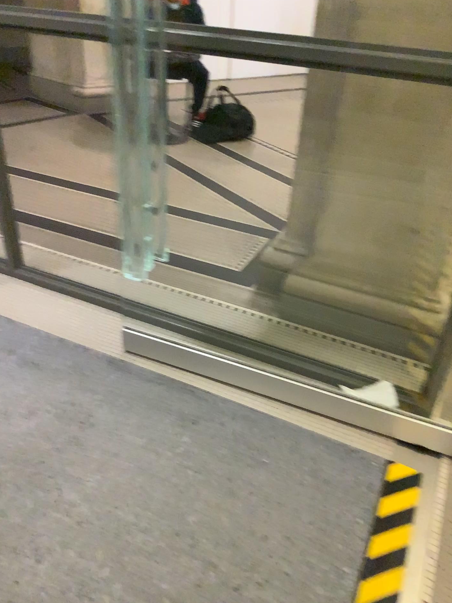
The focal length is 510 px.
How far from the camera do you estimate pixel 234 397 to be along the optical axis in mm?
1899

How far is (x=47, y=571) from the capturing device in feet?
4.32

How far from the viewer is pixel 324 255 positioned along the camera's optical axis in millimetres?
2227

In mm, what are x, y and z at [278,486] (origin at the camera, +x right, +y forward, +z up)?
(162, 1576, -571)

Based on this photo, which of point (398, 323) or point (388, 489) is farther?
point (398, 323)

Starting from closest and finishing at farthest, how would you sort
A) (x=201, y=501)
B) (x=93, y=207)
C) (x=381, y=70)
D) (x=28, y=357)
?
(x=381, y=70)
(x=201, y=501)
(x=28, y=357)
(x=93, y=207)

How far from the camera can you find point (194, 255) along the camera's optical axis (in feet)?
9.52

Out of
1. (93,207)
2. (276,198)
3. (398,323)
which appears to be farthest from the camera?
(276,198)

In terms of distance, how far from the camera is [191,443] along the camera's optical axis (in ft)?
5.57

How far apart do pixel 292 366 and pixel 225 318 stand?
443mm

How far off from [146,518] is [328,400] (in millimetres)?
735

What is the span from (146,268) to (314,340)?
803mm

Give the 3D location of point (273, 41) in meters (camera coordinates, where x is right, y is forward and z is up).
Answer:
(0.14, 1.49, 0.76)

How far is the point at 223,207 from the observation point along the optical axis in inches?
135

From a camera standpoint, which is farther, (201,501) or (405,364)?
(405,364)

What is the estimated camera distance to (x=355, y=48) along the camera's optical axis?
145 cm

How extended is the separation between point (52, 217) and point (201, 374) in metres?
1.76

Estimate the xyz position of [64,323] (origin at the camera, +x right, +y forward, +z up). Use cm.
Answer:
(-70, 221, -9)

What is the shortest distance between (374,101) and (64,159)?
2.90 m

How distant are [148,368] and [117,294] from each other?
0.56m

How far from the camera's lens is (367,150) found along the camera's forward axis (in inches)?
75.9

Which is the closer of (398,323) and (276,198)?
(398,323)

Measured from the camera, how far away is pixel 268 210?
3458 millimetres
